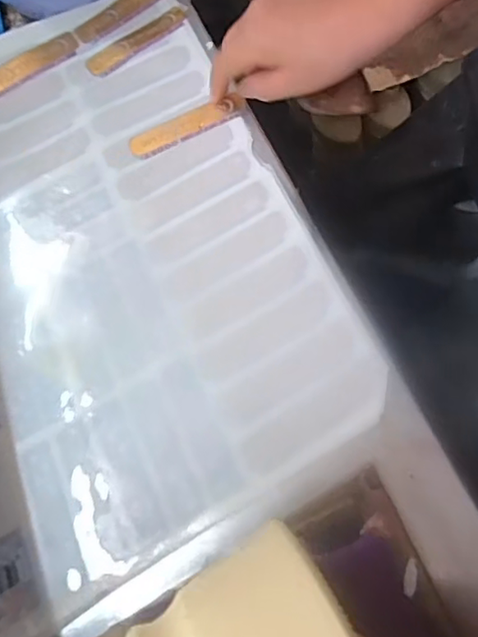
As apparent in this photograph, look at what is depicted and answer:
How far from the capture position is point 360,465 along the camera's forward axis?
383mm

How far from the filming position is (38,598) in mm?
409

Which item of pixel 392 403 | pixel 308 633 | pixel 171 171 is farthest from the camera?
pixel 171 171

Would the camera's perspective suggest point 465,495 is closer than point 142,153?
Yes

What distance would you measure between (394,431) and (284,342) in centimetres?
8.6

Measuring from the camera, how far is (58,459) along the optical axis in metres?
0.422

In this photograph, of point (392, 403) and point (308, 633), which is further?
point (392, 403)

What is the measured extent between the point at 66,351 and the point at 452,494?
0.261m

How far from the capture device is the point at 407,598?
33.9 centimetres

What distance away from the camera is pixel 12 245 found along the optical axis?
0.452m

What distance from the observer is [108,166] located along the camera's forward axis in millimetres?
444

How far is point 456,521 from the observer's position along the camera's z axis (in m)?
0.373

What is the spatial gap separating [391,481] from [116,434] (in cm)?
17.3

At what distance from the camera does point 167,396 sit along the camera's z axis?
16.12 inches

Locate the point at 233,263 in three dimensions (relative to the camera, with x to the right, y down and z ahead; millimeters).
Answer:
(-3, -43, 408)

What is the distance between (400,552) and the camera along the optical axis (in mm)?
344

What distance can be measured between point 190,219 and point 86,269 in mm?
80

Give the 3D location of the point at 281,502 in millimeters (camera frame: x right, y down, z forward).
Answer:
(28, 97, 385)

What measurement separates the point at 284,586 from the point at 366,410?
0.128 meters

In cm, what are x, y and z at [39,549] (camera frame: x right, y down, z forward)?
(-11.3, 12.2, 41.6)

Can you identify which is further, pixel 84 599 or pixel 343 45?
pixel 84 599

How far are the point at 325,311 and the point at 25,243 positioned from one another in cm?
22.6

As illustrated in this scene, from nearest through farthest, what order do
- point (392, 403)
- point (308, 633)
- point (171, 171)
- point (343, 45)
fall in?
1. point (308, 633)
2. point (343, 45)
3. point (392, 403)
4. point (171, 171)
